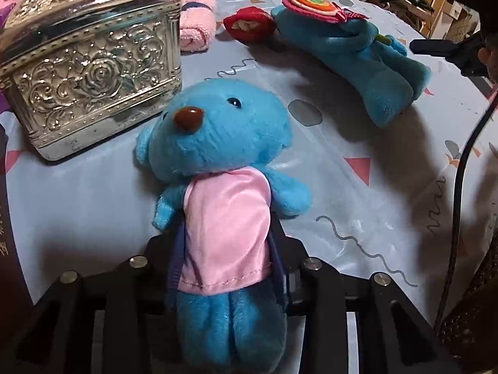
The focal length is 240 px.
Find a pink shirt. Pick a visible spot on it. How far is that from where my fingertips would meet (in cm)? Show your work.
Where the fingertips would meet: at (223, 217), depth ≈ 13.1 cm
Pink shirt: at (218, 179), depth ≈ 10.0 cm
Ahead = object depth − fingertip depth = 10.0 − 13.1 = -3.1 cm
Right of the fingertips ≈ -0.2 cm
Down from the fingertips ≈ -2.5 cm
Total distance = √(ahead² + right² + down²) = √((-3.1)² + (-0.2)² + (-2.5)²) = 4.0 cm
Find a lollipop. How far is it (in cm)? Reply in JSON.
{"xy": [314, 3], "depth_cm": 17.5}
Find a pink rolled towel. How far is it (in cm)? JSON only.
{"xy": [196, 21], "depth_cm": 21.0}
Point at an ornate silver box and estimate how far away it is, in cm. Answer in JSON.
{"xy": [88, 60], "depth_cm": 10.6}
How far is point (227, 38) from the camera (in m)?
0.26
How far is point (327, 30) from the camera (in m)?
0.19
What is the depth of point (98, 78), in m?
0.12
